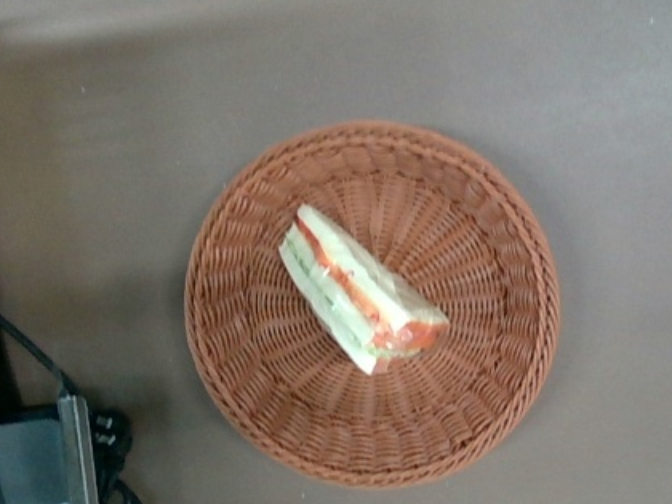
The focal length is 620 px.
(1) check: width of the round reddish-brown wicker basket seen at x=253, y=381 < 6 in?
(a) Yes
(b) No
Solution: (b) No
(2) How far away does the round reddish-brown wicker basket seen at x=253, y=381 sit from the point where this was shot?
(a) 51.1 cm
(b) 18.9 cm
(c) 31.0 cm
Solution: (a) 51.1 cm
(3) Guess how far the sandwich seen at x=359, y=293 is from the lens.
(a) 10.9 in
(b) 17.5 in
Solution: (b) 17.5 in
